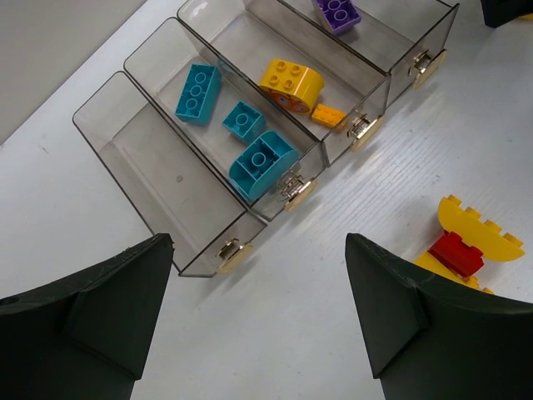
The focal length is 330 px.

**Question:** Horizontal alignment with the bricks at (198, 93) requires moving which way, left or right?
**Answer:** left

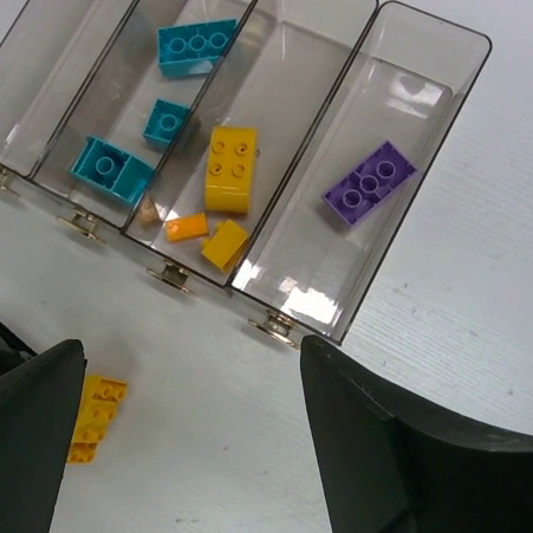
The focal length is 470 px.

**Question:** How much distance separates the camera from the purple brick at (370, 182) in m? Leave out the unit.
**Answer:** 0.336

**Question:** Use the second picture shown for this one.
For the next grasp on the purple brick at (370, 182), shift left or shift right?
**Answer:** right

